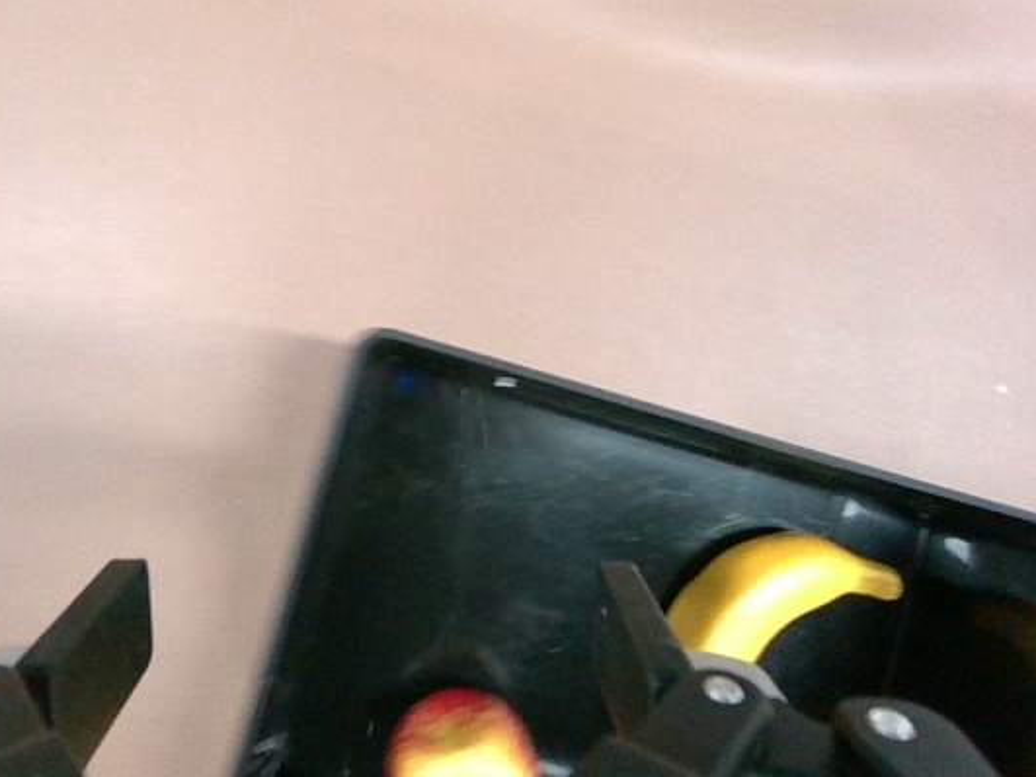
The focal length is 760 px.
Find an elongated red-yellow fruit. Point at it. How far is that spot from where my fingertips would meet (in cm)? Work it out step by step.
Where the fingertips would meet: pixel (372, 602), depth ~ 16.4 cm
Elongated red-yellow fruit: pixel (463, 733), depth ~ 34.0 cm
Forward = object depth - fingertip depth = 34.0 - 16.4 = 17.6 cm
Right of the fingertips ~ 3.0 cm
Down from the fingertips ~ 12.6 cm
Distance = sqrt(forward**2 + right**2 + down**2) = sqrt(17.6**2 + 3.0**2 + 12.6**2) = 21.9 cm
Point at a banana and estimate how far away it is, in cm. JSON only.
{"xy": [779, 576], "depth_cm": 36.7}
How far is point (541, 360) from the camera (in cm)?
40.1
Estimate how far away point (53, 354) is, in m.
0.402
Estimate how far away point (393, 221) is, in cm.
40.5
